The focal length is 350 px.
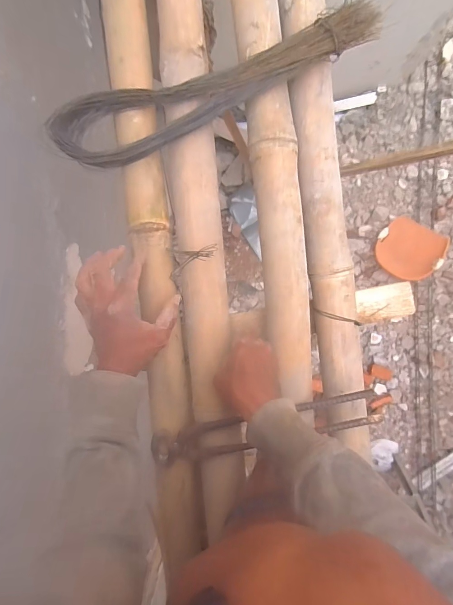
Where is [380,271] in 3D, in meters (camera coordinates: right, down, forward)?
(0.984, -0.196, 2.237)

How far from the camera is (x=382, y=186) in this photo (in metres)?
2.147

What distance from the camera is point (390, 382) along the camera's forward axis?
226.3 cm

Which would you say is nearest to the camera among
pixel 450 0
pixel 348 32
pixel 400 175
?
pixel 348 32

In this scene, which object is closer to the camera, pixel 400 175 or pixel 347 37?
pixel 347 37

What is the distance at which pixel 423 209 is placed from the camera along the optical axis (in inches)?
84.52

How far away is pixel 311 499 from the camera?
1.048ft

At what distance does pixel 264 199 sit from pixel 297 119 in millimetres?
115

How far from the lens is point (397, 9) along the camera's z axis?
1.475 meters

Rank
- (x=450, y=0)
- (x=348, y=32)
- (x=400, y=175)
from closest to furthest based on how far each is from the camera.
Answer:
(x=348, y=32)
(x=450, y=0)
(x=400, y=175)

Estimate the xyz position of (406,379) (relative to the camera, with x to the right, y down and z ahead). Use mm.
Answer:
(1171, 502, 2271)

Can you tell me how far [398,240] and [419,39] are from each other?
0.996m

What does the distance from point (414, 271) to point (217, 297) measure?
2017 mm

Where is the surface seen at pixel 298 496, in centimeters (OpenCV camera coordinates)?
(6.7, 18.2, 32.6)

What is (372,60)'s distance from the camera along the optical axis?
5.877 feet

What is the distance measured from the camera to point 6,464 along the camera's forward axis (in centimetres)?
62.7

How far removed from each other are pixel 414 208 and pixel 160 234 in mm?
2150

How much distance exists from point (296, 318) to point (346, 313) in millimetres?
78

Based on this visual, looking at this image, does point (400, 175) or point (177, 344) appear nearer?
point (177, 344)

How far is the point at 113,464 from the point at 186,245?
0.282 m

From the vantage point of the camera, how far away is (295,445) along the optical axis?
0.342m

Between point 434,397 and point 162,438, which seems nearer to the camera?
point 162,438

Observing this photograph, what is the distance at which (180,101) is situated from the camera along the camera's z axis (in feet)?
1.454
